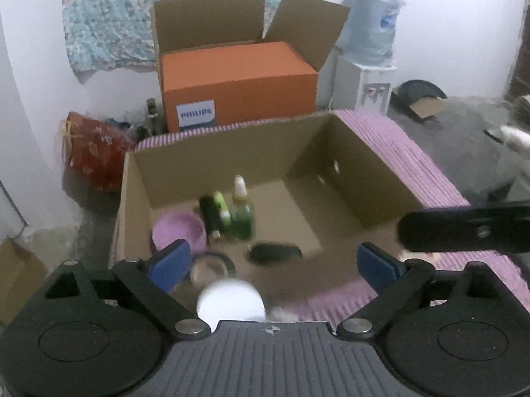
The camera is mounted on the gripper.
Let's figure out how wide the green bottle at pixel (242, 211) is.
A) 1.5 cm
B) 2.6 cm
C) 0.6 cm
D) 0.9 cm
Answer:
B
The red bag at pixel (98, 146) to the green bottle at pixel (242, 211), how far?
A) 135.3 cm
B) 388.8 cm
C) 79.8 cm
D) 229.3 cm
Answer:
C
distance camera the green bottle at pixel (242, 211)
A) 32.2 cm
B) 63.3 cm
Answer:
A
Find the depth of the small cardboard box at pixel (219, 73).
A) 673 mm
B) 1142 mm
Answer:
A
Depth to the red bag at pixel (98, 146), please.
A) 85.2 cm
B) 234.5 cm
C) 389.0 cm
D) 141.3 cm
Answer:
A
